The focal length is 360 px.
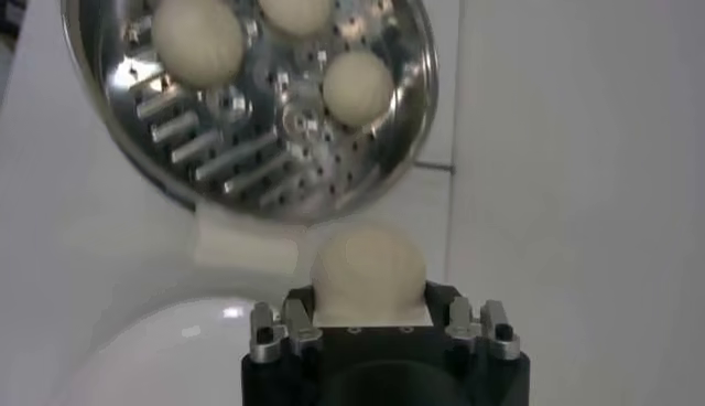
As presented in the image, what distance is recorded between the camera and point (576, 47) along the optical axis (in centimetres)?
46.0

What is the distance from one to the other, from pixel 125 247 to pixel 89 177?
0.090m

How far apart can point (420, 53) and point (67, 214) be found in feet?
1.379

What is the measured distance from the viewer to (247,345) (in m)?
0.457

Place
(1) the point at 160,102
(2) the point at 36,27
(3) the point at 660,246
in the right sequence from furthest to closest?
(2) the point at 36,27
(3) the point at 660,246
(1) the point at 160,102

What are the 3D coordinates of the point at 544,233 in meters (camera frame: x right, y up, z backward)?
(0.239, -0.030, -0.456)

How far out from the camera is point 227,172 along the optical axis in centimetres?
33.1

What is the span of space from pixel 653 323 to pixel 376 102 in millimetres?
338

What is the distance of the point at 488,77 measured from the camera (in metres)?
0.594

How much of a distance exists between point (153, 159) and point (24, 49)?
10.44 inches

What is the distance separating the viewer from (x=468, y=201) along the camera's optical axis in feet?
1.912

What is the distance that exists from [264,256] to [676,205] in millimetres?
383

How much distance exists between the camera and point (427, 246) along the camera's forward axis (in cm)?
58.2

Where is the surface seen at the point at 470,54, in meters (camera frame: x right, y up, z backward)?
(0.205, 0.275, -0.641)

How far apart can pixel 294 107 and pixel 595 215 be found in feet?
1.153

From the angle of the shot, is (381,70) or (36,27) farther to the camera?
(36,27)

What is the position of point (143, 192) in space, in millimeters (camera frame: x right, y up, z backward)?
(-254, 21, -434)

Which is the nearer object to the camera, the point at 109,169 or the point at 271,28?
the point at 271,28

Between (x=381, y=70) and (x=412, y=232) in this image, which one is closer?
(x=381, y=70)

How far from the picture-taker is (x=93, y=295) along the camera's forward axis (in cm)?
40.3

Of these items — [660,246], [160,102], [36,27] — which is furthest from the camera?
[36,27]

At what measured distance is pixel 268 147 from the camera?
349 millimetres

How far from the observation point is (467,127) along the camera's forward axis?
61.5cm
